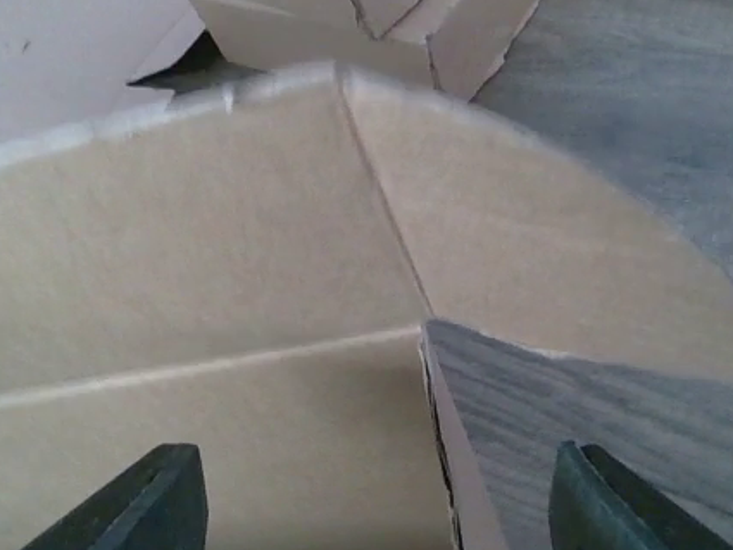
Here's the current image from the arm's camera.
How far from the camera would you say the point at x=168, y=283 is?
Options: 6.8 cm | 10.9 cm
10.9 cm
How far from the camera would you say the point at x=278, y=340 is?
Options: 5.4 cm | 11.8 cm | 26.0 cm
11.8 cm
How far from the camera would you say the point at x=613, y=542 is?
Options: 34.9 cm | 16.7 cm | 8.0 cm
8.0 cm
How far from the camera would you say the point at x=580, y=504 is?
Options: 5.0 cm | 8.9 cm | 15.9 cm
8.9 cm
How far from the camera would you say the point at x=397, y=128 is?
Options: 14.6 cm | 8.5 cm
8.5 cm
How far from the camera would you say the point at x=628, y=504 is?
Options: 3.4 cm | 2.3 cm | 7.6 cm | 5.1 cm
7.6 cm
